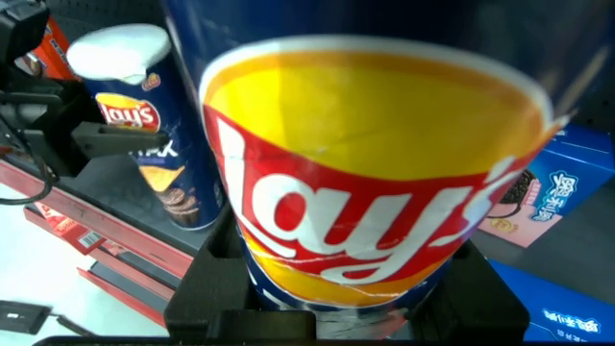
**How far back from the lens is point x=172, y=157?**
Around 28.0 cm.

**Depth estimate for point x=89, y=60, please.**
Around 21.4 cm.

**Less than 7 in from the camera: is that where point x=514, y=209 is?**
No.

